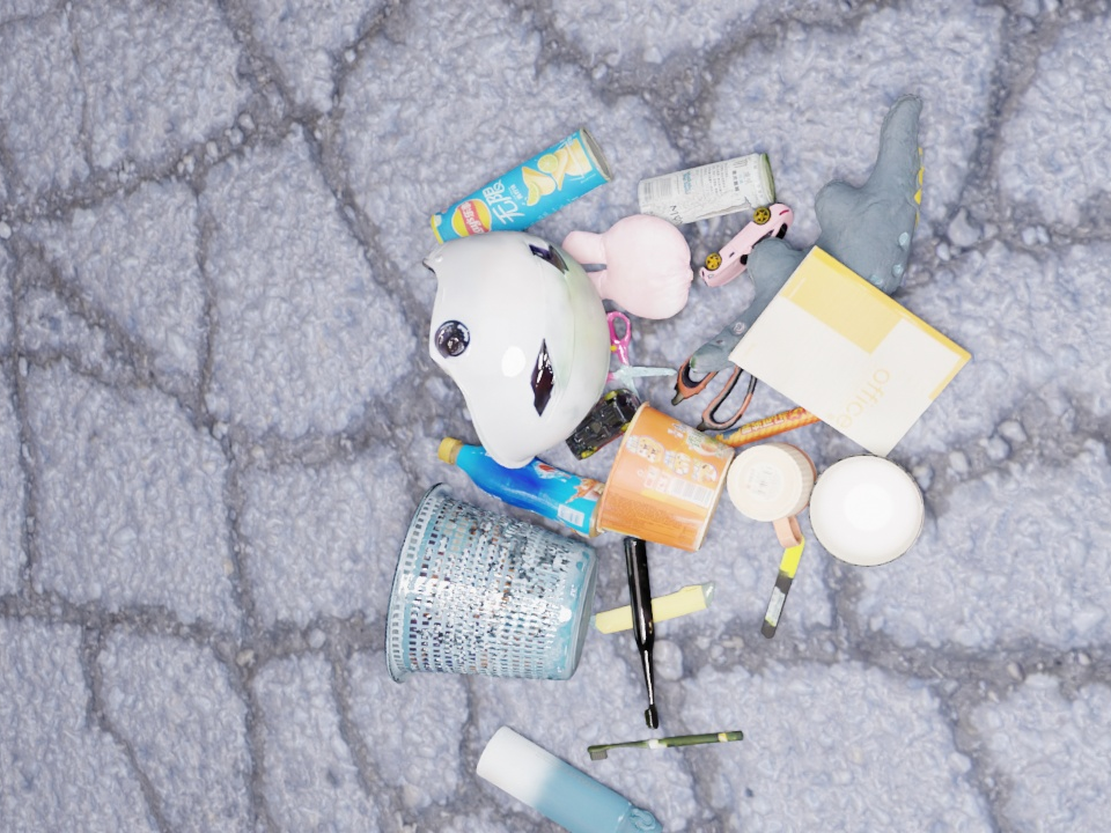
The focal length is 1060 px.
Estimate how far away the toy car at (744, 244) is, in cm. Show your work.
Edges: (705, 284), (787, 205)
Real span ~ 12.5 cm
Span in the image = sqrt((787 - 705)**2 + (284 - 205)**2) = 114 px
Distance from the camera = focal length * real span / span in the image = 1060 * 12.5 / 114 = 116.2 cm
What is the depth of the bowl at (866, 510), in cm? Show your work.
Edges: (809, 509), (924, 509)
Real span ~ 12.2 cm
Span in the image = 924 - 809 = 115 px
Distance from the camera = focal length * real span / span in the image = 1060 * 12.2 / 115 = 112.5 cm
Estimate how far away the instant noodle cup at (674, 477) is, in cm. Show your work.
Edges: (685, 423), (645, 540)
Real span ~ 13.3 cm
Span in the image = sqrt((685 - 645)**2 + (540 - 423)**2) = 124 px
Distance from the camera = focal length * real span / span in the image = 1060 * 13.3 / 124 = 113.7 cm
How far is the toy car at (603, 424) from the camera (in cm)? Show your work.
Edges: (631, 391), (576, 458)
Real span ~ 10.0 cm
Span in the image = sqrt((631 - 576)**2 + (458 - 391)**2) = 87 px
Distance from the camera = focal length * real span / span in the image = 1060 * 10.0 / 87 = 121.8 cm
